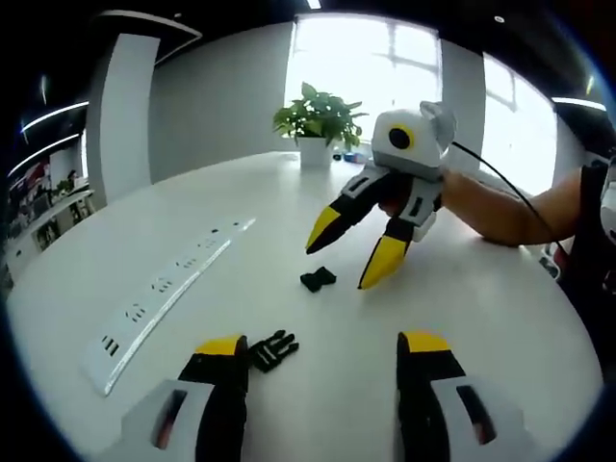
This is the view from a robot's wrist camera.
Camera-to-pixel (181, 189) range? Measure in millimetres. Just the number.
478
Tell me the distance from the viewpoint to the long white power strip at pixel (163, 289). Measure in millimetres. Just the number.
154
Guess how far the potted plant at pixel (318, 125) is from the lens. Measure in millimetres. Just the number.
637
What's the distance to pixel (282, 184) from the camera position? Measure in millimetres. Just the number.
513
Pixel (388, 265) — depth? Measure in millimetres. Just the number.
152
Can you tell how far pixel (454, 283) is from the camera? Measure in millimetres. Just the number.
189
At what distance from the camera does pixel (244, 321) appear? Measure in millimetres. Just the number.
140
